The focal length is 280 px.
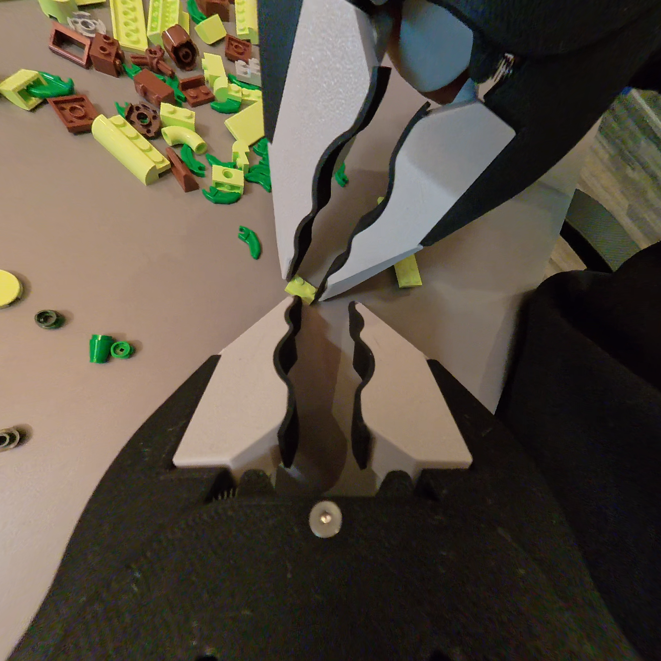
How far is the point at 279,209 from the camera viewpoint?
0.114 meters

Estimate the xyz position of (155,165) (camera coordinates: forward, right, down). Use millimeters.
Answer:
(135, -86, -81)

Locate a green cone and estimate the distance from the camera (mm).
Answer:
[98,348], 111 mm

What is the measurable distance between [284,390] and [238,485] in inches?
1.03

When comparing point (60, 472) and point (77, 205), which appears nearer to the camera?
point (60, 472)

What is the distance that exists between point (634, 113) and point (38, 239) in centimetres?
430.1

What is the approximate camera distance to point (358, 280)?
12.8 cm

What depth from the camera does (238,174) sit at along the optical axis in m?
0.153

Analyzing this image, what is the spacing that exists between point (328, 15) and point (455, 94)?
5.1cm

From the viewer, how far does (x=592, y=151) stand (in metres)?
2.014

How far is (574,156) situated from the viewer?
0.334 metres

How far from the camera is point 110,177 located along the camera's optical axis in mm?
135

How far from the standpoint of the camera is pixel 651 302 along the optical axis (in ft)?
0.506

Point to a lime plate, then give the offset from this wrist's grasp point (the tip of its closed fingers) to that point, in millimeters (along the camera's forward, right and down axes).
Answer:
(407,273), offset (25, 50, -22)

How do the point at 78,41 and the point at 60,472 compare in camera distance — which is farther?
the point at 78,41

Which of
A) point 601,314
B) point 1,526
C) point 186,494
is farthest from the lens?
point 601,314

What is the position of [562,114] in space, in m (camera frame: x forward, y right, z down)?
(0.069, 0.058, -0.054)

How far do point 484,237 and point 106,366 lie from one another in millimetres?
268

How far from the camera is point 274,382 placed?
0.085m
